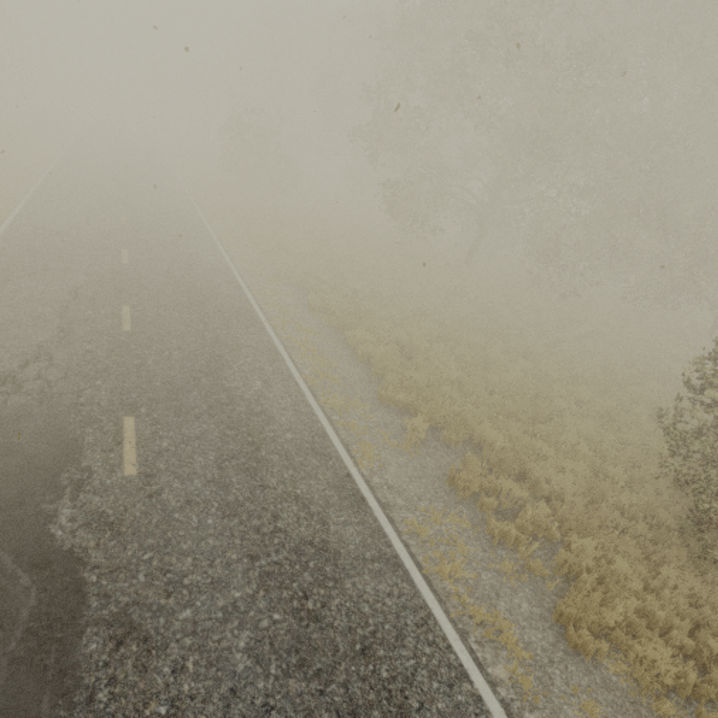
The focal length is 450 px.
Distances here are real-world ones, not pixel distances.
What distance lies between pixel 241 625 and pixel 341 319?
9931mm

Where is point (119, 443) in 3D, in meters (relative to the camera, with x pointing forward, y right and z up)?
(6.87, -3.78, -1.34)

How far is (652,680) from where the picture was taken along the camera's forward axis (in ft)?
18.6

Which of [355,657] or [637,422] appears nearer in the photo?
[355,657]

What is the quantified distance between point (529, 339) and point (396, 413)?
860 cm

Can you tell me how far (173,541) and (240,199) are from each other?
27.0m

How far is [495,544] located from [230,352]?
7.00 m

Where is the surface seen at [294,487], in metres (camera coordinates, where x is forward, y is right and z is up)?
(7.08, -1.04, -2.07)

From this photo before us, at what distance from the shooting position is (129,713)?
3.77 metres

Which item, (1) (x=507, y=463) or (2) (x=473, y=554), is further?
(1) (x=507, y=463)

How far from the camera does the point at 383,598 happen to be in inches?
224

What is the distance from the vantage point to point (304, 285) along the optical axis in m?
17.1

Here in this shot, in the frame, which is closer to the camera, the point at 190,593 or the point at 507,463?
the point at 190,593

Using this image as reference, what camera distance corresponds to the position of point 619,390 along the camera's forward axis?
49.7ft

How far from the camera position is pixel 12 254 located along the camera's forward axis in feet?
41.9

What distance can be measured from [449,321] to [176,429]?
38.9 feet

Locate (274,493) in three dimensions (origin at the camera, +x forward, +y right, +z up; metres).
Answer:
(6.83, -1.32, -2.09)

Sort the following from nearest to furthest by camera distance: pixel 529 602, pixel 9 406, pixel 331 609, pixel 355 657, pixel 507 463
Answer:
pixel 355 657, pixel 331 609, pixel 529 602, pixel 9 406, pixel 507 463

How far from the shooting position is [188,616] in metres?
4.71

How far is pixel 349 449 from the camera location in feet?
28.6

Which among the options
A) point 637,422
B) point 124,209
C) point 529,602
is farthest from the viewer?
point 124,209

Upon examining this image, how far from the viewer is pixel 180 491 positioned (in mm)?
6310
